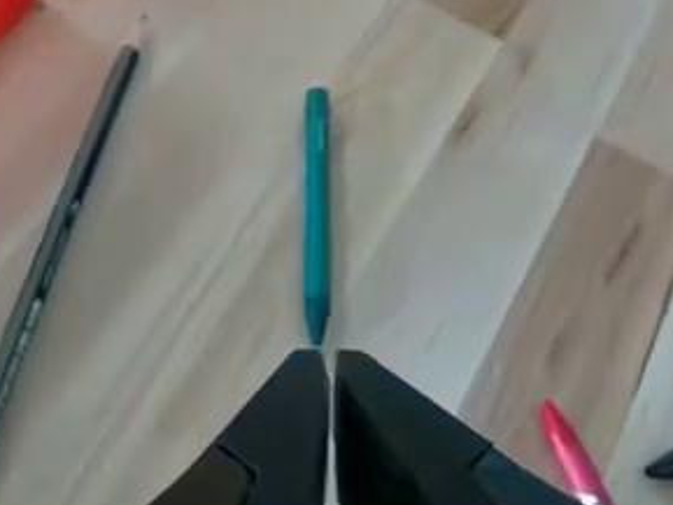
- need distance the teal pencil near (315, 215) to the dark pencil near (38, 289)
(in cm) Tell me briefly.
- They're about 8.5 cm apart.
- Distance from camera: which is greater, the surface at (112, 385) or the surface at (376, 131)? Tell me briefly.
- The surface at (376, 131).
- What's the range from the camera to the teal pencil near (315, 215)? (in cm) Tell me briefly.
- Roughly 23.3 cm from the viewpoint.
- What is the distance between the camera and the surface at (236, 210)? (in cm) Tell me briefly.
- I'd say 23.3 cm.
